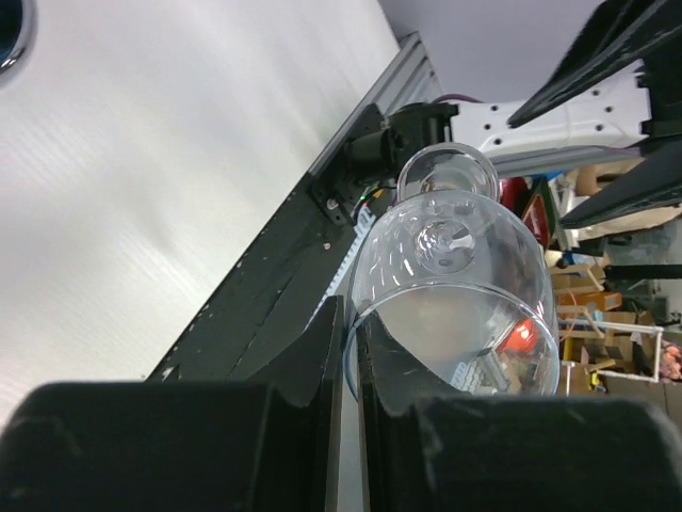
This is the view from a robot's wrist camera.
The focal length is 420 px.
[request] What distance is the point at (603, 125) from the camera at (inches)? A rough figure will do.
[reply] 16in
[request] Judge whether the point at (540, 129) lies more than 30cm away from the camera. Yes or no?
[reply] yes
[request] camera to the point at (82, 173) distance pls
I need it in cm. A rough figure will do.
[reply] 31cm
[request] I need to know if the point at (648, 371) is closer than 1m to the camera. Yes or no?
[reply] no
